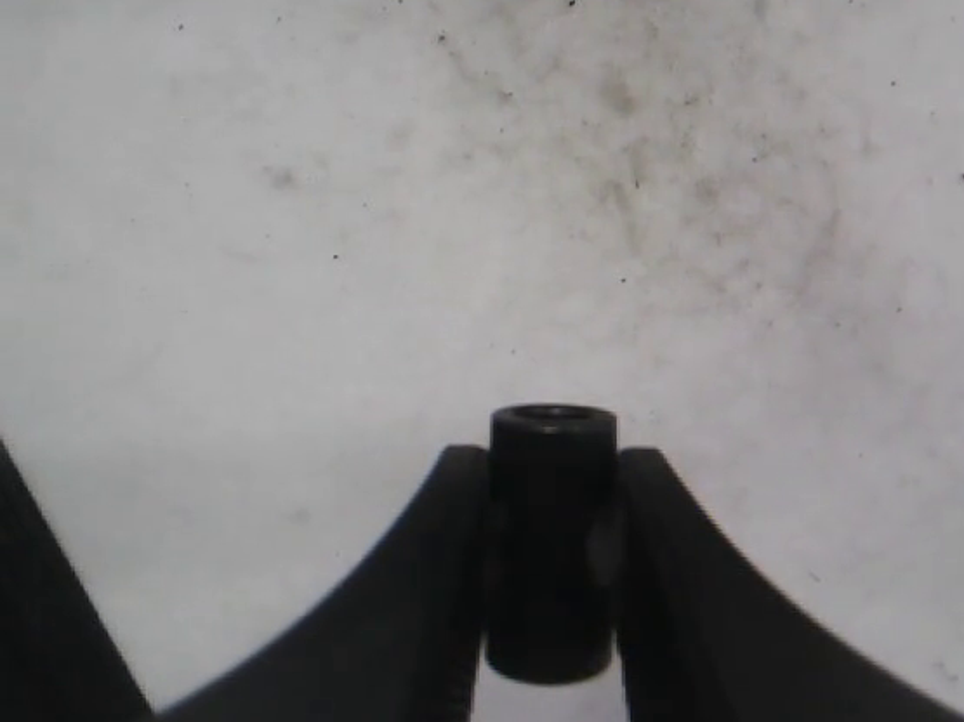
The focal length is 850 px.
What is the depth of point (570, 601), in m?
0.107
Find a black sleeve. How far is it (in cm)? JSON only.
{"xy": [551, 547], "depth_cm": 10.6}
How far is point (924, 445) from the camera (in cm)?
34.4
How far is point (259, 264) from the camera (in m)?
0.307
